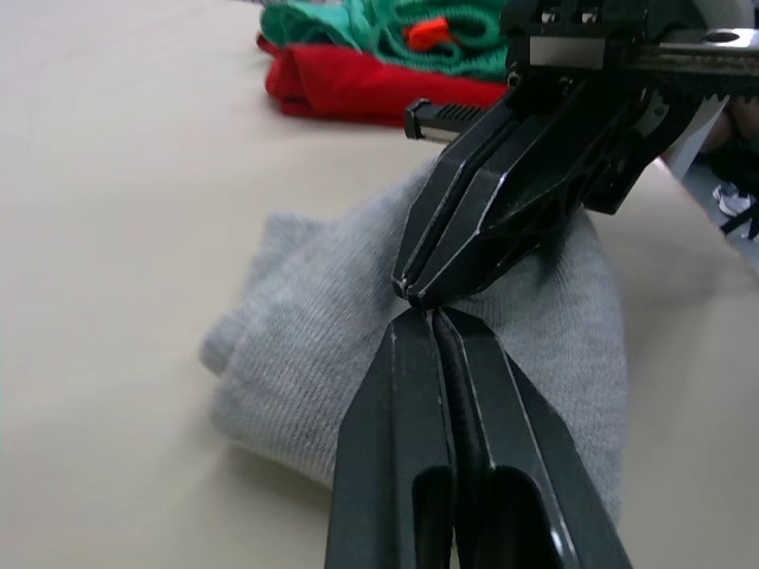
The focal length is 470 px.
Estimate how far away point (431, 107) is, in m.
0.172
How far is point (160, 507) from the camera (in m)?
0.098
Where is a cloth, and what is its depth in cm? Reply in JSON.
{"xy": [325, 82], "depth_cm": 26.8}
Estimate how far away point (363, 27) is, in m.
0.312
